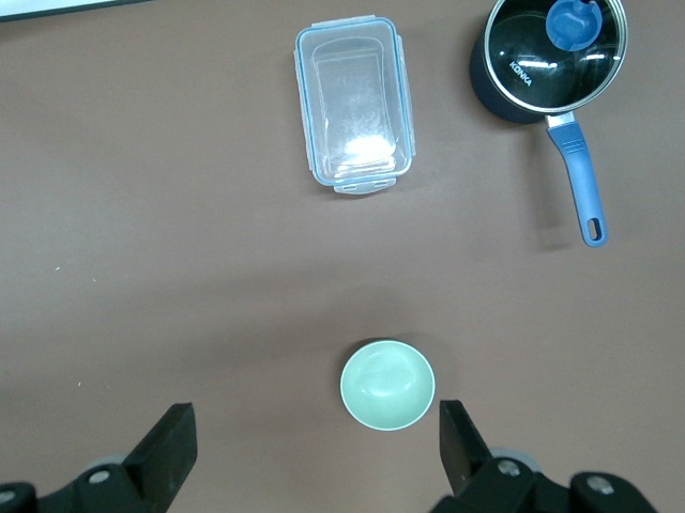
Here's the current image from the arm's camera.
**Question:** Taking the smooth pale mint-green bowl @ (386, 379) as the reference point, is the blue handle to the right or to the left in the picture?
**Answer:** right

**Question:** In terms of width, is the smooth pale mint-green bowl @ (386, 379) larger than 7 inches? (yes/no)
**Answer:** no

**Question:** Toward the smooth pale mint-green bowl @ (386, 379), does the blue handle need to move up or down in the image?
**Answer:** down

